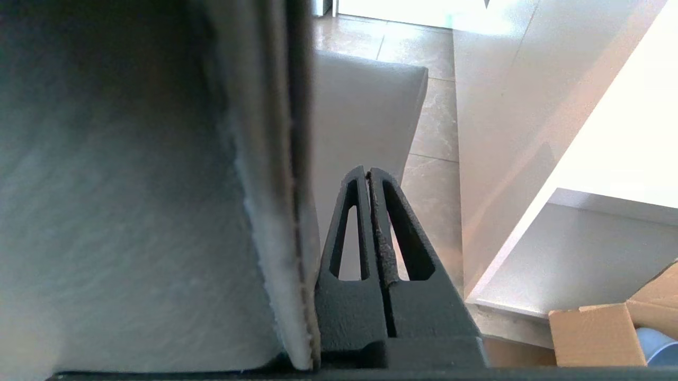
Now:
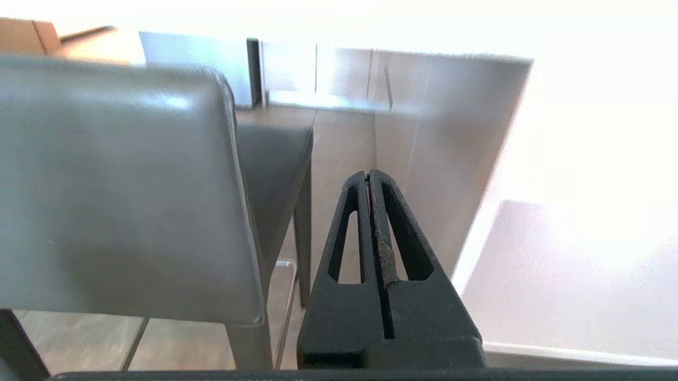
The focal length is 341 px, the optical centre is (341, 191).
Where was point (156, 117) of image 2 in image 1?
out of view
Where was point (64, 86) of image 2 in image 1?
out of view
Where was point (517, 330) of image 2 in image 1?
out of view
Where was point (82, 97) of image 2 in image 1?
out of view
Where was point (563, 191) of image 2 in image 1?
out of view
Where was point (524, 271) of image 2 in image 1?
out of view
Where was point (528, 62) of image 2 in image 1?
out of view
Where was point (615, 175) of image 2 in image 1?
out of view
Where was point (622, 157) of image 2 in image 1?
out of view
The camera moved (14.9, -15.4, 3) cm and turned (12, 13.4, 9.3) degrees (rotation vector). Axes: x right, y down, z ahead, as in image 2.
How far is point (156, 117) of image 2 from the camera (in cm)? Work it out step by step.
Match in image 1: out of view, so can't triangulate
Estimated depth ≈ 22.1 cm
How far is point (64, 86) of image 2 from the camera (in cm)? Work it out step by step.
Match in image 1: out of view, so can't triangulate
Estimated depth ≈ 21.1 cm
